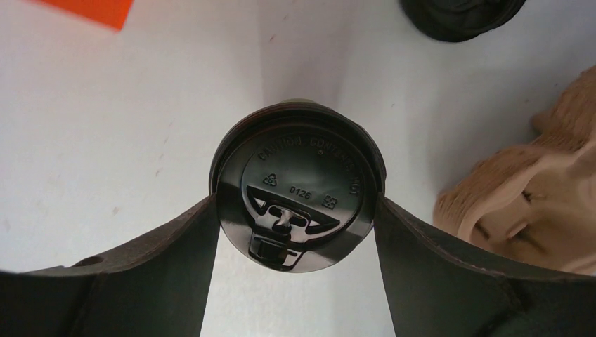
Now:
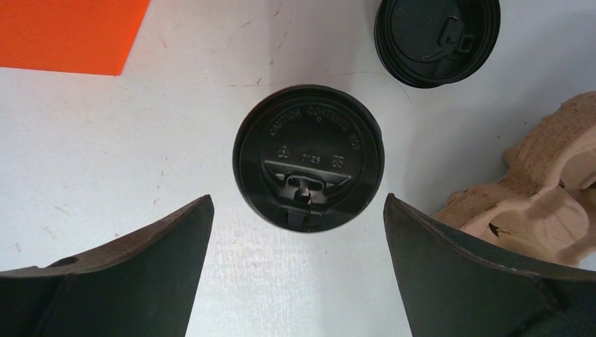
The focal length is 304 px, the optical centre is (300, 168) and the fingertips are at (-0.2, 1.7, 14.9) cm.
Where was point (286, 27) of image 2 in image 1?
out of view
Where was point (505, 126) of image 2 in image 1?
[534, 88]
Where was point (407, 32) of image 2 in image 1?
out of view
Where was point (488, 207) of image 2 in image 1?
[528, 163]
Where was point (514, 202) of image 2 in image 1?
[557, 157]
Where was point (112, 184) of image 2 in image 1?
[112, 152]
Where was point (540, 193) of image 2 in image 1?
[586, 147]
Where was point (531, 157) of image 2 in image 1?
[572, 112]
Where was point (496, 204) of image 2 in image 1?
[539, 159]
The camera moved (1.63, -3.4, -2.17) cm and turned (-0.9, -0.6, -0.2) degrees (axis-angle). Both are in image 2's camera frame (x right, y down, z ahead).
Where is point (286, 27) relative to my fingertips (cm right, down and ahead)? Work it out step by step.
Match in image 1: out of view, so can't triangulate
Depth ≈ 26.1 cm
Right of the camera ≈ -1.2 cm
Down from the camera ≈ -12.3 cm
Offset = (right, down, depth) - fingertips = (-1.2, -12.3, 26.1) - (-0.2, 1.7, 14.9) = (-1.0, -14.0, 11.2) cm
Between the fingers? no
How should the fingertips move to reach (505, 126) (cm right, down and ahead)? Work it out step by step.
Match in image 1: (534, 88)
Lens distortion: small
With the camera's turn undone = (534, 88) rotated by (0.9, 0.6, 0.2) degrees = (540, 83)
Disparity in y = 83 - 126 = -43 px
Pixels from centre = 83 - 168 = -85 px
Depth = (focal length * move down - pixels from centre * move ahead) / disparity = (304 * (-3.4) - (-85) * (-2.17)) / (-43) = (-1033.6 - 184.45) / (-43) = -1218.05 / (-43) = 28.3 cm
Right of the camera ≈ 19.3 cm
Down from the camera ≈ -4.0 cm
Offset = (right, down, depth) - fingertips = (19.3, -4.0, 28.3) - (-0.2, 1.7, 14.9) = (19.5, -5.7, 13.4) cm
Between the fingers? no
